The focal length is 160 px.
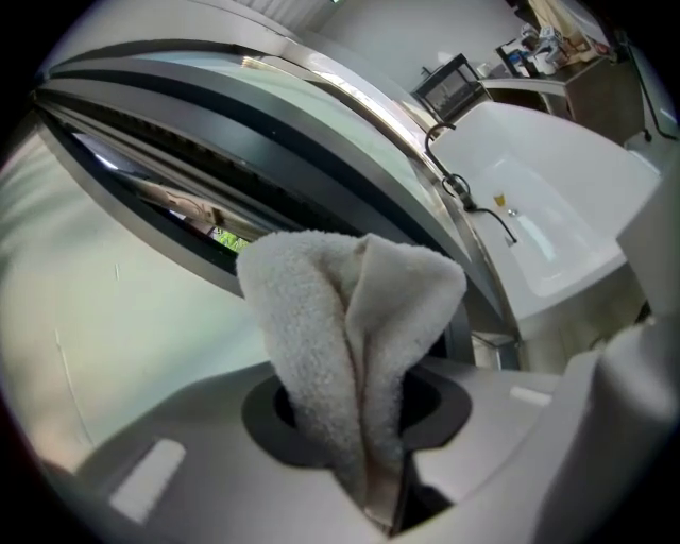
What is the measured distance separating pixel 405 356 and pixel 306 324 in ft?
0.16

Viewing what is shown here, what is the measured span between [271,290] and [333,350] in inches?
1.39

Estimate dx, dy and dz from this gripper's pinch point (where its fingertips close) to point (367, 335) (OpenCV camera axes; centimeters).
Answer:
(0.3, -2.2, -3.7)

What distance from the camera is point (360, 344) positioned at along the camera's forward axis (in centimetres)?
7.0

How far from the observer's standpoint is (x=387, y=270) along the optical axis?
0.07m

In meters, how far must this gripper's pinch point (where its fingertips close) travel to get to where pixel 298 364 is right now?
0.06

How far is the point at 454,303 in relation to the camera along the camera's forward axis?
7.3cm

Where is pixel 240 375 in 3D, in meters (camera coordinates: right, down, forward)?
(-0.050, 0.050, 0.061)

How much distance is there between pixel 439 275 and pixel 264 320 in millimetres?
85

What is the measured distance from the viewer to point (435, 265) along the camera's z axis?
0.241 ft

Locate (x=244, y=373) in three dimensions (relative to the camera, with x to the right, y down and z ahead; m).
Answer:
(-0.048, 0.050, 0.063)

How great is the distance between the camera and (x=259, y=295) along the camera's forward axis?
0.06m

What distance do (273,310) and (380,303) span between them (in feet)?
0.15

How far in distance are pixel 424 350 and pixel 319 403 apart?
0.05m

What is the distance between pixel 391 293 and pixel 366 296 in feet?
0.04

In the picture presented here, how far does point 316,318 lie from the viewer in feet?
0.20

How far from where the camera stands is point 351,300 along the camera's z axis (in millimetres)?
74

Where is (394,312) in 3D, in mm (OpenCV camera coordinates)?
(24, 20, 74)

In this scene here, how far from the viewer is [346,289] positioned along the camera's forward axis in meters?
0.07

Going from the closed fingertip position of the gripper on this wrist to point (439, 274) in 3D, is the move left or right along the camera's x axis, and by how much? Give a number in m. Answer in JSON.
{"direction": "right", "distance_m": 0.040}

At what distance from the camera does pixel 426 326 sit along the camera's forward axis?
70mm
